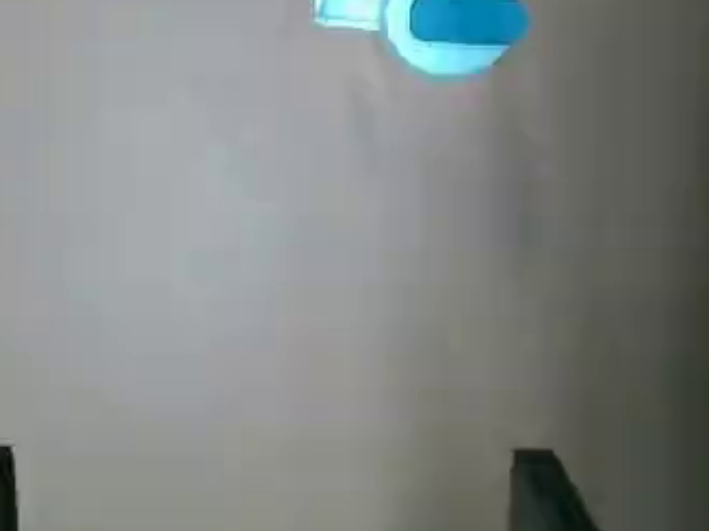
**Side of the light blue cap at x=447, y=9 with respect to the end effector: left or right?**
right

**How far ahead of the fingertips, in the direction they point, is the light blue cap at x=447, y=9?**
~9.7 inches

